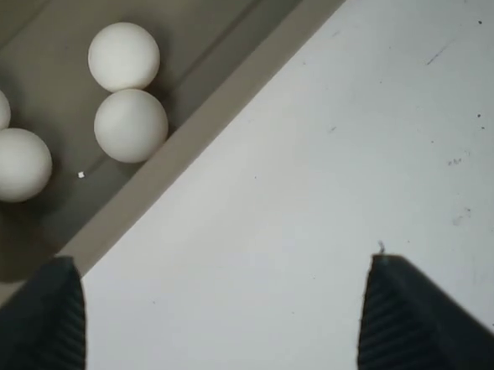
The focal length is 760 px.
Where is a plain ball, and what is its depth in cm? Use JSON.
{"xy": [132, 118], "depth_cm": 40.1}
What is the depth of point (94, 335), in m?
0.404
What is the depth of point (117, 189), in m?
0.430
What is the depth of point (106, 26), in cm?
46.7
